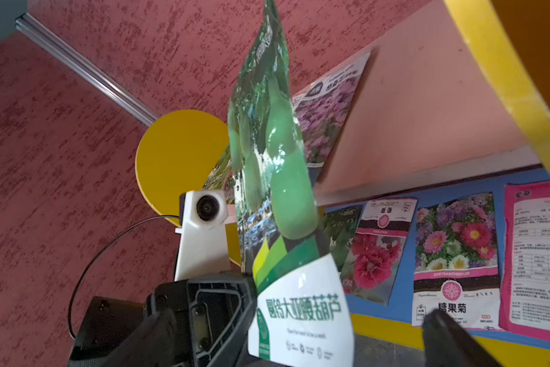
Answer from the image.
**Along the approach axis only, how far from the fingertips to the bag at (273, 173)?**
7.7 cm in the pointing direction.

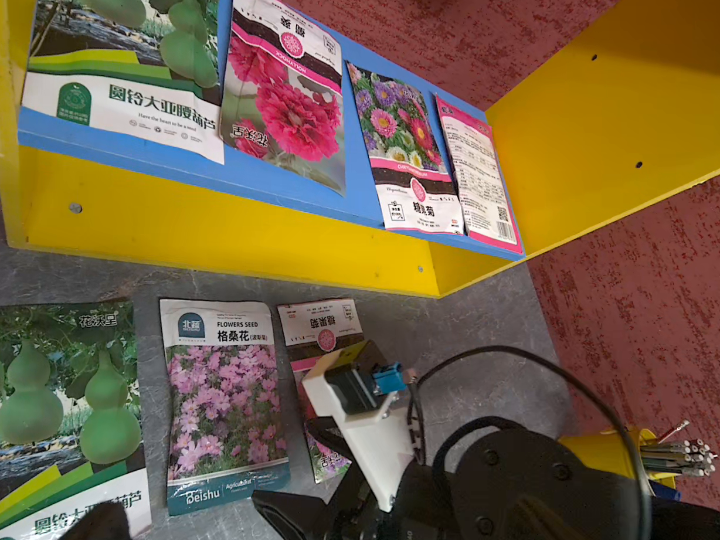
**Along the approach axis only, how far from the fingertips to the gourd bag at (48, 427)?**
15.4 cm in the pointing direction.

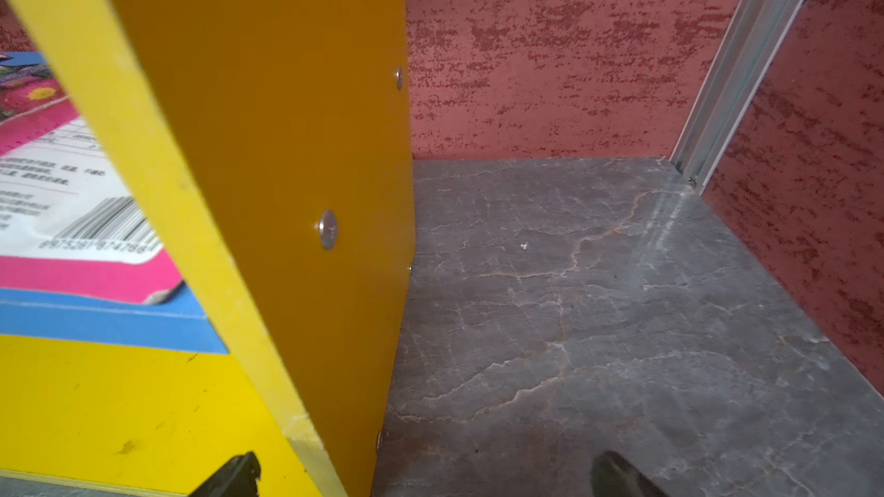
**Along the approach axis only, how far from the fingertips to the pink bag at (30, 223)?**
2.3 cm in the pointing direction.

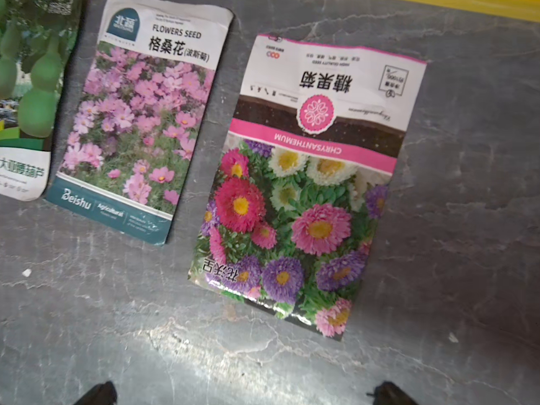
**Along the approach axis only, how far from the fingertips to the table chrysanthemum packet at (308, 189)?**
12.1 cm in the pointing direction.

